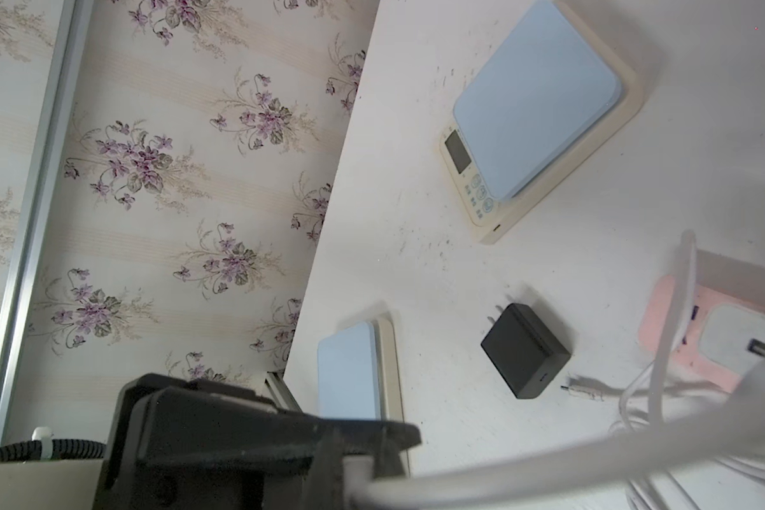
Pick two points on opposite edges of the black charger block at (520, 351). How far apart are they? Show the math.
Physical size ≈ 5.0 cm
Opposite edges: (498, 372), (548, 328)
Size in pixels = √((548 - 498)² + (372 - 328)²) = 67 px
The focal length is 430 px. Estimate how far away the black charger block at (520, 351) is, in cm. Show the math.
Depth = focal length × physical size / size in pixels = 430 × 5.0 / 67 = 32.1 cm
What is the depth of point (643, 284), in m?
0.29
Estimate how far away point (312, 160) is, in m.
0.75
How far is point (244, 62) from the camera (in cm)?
66.9
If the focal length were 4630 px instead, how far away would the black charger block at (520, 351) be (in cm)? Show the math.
Depth = focal length × physical size / size in pixels = 4630 × 5.0 / 67 = 345.5 cm
